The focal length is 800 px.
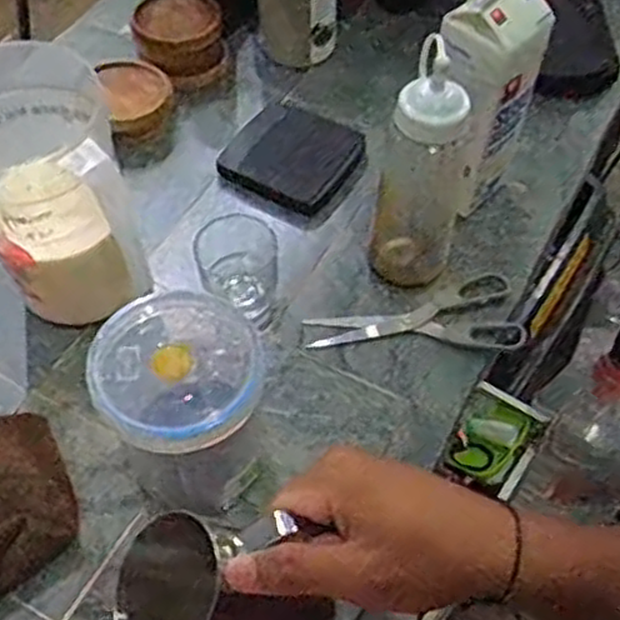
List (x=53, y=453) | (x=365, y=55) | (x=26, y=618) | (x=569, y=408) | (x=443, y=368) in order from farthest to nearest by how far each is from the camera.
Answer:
(x=569, y=408)
(x=365, y=55)
(x=443, y=368)
(x=53, y=453)
(x=26, y=618)

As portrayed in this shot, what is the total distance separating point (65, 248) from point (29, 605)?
0.905 feet

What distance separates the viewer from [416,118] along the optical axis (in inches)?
24.95

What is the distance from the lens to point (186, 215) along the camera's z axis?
0.81 m

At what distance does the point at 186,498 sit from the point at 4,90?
353 mm

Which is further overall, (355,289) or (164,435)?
(355,289)

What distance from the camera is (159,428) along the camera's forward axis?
515mm

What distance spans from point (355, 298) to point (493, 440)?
0.935 ft

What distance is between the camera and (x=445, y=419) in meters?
0.70

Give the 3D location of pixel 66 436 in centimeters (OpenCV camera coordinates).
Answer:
(-20.8, 10.9, 68.5)

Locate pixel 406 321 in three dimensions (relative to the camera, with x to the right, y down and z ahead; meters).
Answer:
(0.092, 0.011, 0.755)

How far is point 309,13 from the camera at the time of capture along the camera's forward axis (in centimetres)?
91.4

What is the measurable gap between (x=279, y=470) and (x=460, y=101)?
332 millimetres

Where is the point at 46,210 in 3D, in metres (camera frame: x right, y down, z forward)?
(-0.198, -0.074, 0.614)

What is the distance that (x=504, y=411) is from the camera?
93.2 centimetres

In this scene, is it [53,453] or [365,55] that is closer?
[53,453]

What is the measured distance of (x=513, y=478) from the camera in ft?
3.03

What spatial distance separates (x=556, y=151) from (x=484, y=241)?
0.16 m

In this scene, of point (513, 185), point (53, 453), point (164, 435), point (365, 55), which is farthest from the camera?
point (365, 55)

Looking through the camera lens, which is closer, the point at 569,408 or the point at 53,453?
the point at 53,453

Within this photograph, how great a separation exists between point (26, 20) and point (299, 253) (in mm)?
1223

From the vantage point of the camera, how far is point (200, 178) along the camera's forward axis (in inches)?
34.00

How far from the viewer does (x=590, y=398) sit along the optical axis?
136.6 centimetres
